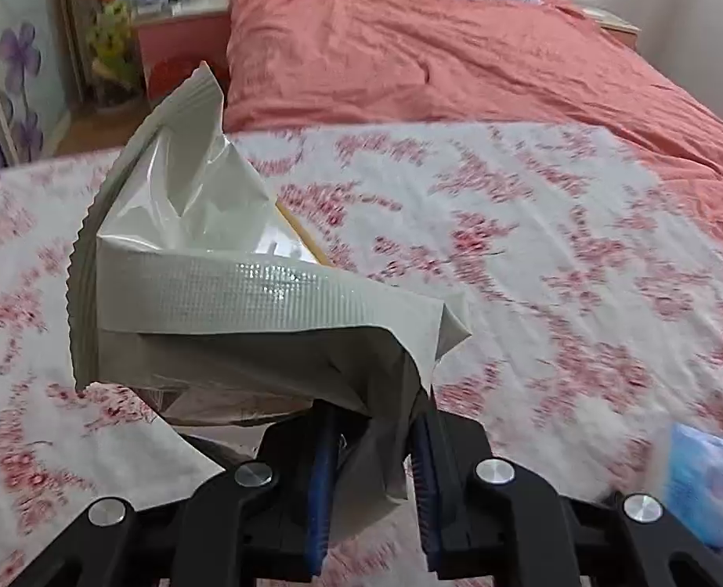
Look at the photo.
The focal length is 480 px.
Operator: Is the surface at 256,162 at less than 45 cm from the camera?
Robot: yes
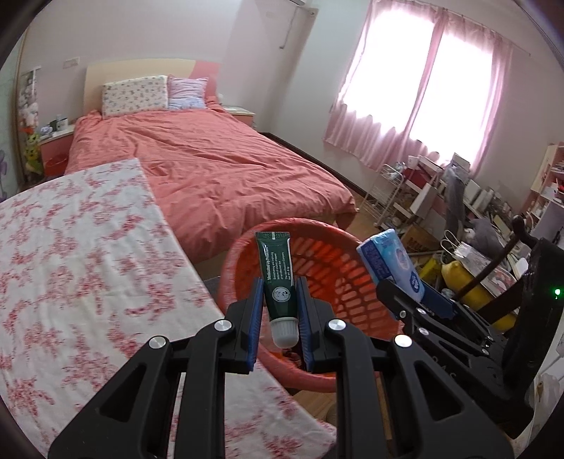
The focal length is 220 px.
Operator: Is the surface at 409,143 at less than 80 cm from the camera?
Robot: no
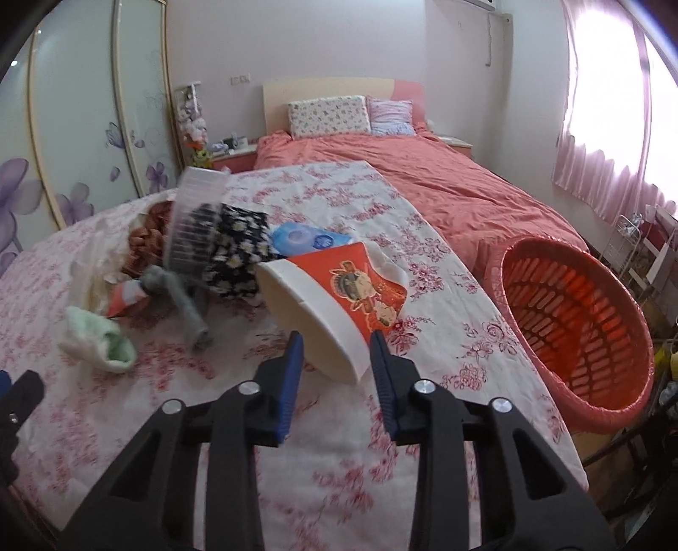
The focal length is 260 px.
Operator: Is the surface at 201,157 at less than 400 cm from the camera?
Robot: yes
